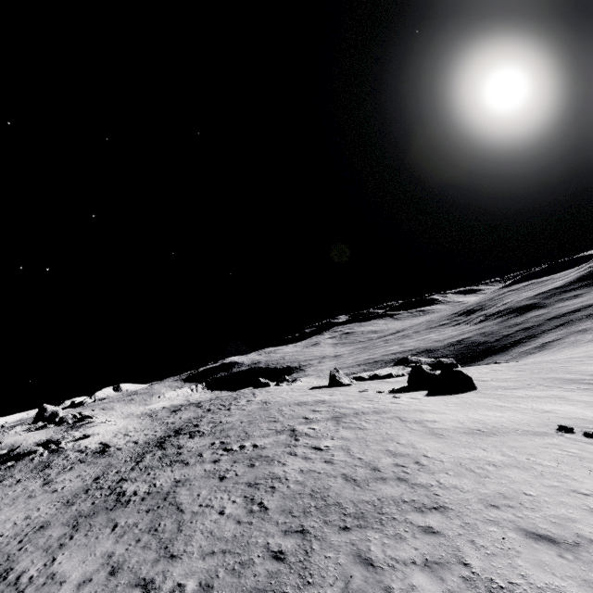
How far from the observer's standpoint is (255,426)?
23047mm

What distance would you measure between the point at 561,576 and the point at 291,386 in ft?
136

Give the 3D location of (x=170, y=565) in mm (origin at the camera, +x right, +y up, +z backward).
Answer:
(-3799, -8085, -8906)

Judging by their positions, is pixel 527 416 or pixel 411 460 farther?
pixel 527 416

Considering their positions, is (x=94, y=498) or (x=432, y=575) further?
(x=94, y=498)

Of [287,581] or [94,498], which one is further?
[94,498]

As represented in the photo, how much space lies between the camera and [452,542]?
720cm

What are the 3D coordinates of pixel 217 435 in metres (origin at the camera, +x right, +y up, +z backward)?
(-6.32, -11.13, -23.66)

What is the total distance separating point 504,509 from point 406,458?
14.5ft

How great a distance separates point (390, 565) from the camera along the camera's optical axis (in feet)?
22.8

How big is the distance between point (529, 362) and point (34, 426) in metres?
73.4

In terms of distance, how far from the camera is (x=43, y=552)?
39.7 feet

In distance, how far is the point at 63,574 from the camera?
10070 millimetres

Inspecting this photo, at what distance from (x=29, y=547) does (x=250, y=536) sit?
11517mm

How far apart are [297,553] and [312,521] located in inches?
54.2

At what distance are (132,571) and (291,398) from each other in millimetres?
22924

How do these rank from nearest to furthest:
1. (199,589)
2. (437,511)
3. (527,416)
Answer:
(199,589)
(437,511)
(527,416)

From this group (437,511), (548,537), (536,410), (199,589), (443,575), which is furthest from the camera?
(536,410)

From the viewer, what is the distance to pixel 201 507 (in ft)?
39.9

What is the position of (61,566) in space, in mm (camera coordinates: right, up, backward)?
(-8386, -9643, -10586)

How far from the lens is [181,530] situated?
10.8 meters

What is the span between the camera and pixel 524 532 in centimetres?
711

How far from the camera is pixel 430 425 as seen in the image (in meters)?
16.2
